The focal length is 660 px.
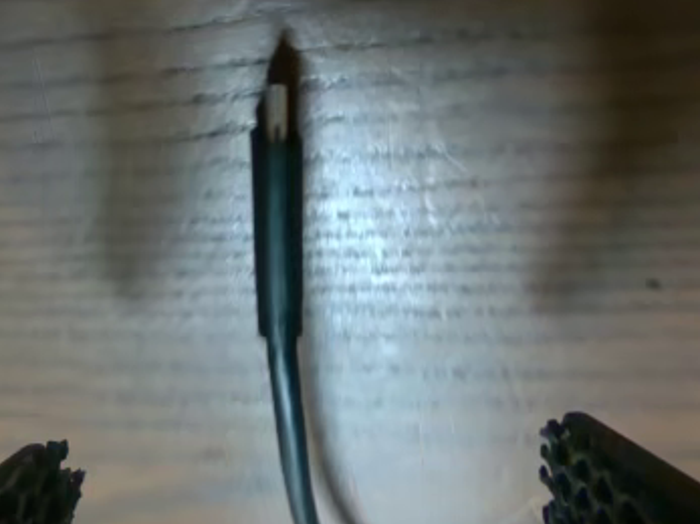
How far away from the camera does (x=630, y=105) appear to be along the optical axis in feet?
0.280

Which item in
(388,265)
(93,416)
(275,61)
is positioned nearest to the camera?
(275,61)

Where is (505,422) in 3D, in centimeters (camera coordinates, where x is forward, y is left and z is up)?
(12.4, -2.8, -2.9)

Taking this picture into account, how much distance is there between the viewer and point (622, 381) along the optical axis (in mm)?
117

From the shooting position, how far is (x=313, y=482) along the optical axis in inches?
5.42

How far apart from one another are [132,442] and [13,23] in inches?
3.36

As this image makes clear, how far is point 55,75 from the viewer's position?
0.268 ft

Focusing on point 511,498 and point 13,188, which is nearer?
point 13,188

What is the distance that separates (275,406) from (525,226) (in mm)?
52

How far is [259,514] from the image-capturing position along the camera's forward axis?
0.479 feet

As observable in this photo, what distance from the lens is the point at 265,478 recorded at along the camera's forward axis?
0.451ft

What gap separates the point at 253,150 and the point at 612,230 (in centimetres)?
5.2

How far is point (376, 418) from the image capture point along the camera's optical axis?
12.4 cm

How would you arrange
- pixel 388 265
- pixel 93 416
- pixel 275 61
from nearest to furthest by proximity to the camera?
pixel 275 61, pixel 388 265, pixel 93 416

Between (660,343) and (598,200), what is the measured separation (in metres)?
0.032

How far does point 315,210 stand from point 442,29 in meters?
0.031

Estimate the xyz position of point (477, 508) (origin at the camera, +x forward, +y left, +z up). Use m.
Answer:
(0.142, -0.026, -0.052)

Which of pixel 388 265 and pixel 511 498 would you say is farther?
pixel 511 498

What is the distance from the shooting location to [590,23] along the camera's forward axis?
7.9 cm

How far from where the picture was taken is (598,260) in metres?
0.101

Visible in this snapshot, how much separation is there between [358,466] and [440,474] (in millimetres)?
17

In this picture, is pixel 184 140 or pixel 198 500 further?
pixel 198 500

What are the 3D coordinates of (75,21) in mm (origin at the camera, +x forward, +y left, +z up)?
(78, 34, 30)
